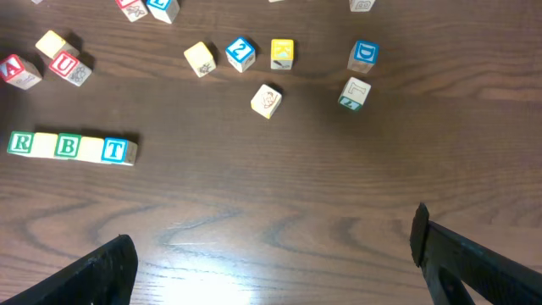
<question>Is the pale block at (266, 101) narrow enough to fit between fingers that open to 6 cm?
A) No
B) Yes</question>
<answer>B</answer>
<question>For the green block at (69, 142) to end up at the pale block at (266, 101), does it shift right or left?
A) right
B) left</question>
<answer>A</answer>
<question>if the fingers only open to 1.4 cm, is the green block at (69, 142) too wide for them?
A) Yes
B) No</question>
<answer>A</answer>
